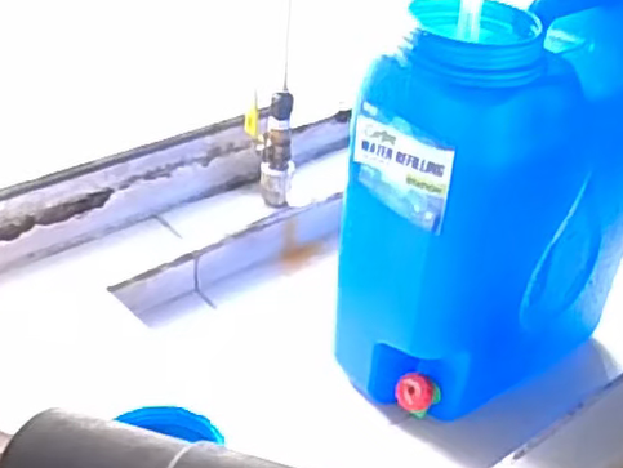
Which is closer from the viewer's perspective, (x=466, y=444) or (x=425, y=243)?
(x=425, y=243)

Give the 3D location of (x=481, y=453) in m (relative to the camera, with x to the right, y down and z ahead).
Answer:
(0.193, 0.248, 0.926)

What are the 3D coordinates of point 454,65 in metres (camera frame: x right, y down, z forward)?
(0.113, -0.131, 0.675)

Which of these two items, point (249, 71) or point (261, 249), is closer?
point (249, 71)

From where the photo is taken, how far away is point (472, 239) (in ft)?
2.34

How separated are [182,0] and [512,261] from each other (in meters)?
0.44

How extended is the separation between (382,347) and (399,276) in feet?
0.32

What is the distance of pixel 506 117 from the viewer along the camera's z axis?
0.67 metres

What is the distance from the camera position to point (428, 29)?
72.3cm

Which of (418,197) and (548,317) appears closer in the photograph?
(418,197)

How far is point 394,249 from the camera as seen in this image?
772mm

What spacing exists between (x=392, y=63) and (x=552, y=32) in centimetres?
24.2

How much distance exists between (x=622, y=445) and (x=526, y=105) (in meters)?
0.35

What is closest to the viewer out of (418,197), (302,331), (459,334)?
(418,197)

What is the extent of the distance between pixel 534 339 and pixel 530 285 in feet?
0.32

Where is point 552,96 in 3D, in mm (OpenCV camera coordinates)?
(194, -109, 686)

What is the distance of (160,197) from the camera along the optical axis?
1.04 metres

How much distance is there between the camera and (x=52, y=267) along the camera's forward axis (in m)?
0.96

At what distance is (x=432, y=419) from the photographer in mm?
852

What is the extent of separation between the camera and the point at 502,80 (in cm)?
66.5

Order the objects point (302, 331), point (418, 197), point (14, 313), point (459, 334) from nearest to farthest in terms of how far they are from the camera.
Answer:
point (418, 197) → point (459, 334) → point (14, 313) → point (302, 331)

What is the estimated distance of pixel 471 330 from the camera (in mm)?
794

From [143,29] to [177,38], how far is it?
0.116 feet
